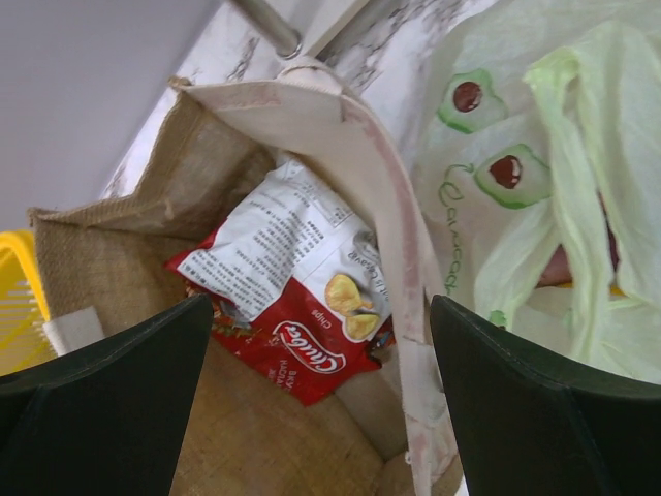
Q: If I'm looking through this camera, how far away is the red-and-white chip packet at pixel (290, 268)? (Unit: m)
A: 0.331
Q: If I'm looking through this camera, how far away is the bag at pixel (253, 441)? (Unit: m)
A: 0.341
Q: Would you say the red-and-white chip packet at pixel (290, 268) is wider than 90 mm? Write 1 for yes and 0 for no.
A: 1
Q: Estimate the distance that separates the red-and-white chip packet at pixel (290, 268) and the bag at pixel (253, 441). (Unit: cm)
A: 15.2
